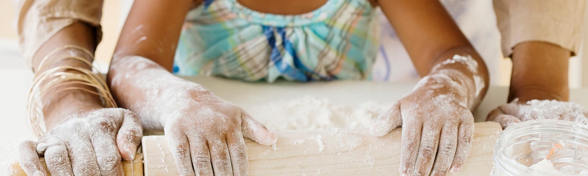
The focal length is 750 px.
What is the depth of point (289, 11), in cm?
92.6
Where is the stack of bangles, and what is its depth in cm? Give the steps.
Position in the image: (60, 80)
Endpoints: (26, 105), (93, 67)
Apparent span = sqrt((93 - 26)^2 + (105 - 67)^2) = 77 px
Real span ≈ 8.0 cm
Depth = focal length * real span / apparent span = 750 * 8.0 / 77 = 77.9 cm
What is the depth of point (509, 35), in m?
0.88
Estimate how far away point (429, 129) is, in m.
0.66
